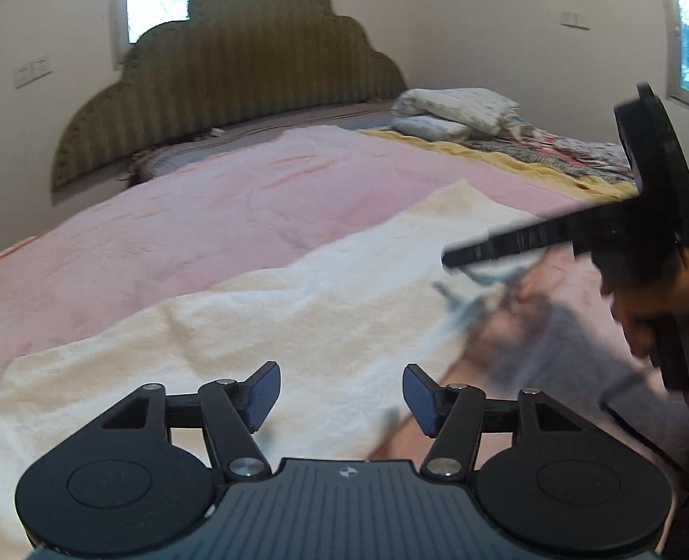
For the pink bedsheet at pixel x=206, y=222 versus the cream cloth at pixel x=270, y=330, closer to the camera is the cream cloth.
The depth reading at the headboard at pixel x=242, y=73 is 51 inches.
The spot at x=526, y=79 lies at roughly 55 inches from the camera.
